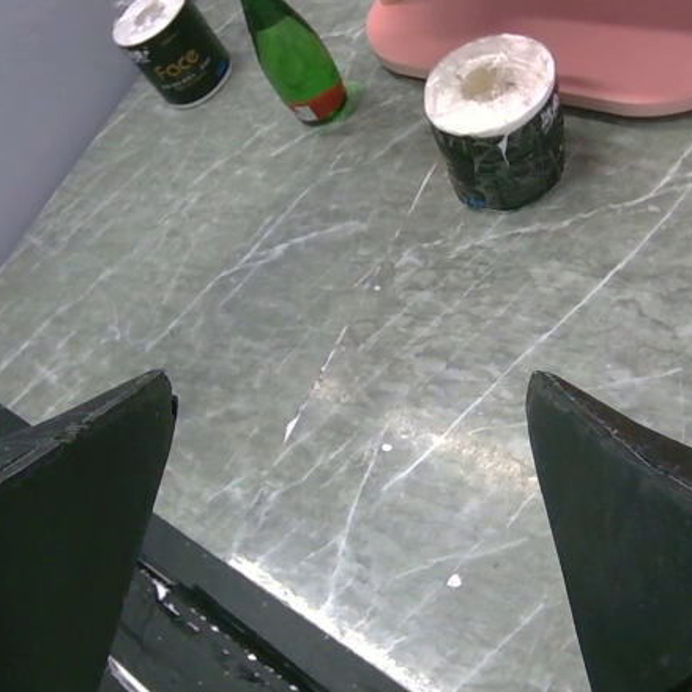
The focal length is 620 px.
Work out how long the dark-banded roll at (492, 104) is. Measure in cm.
13.6 centimetres
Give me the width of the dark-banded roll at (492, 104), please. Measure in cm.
9.7 centimetres
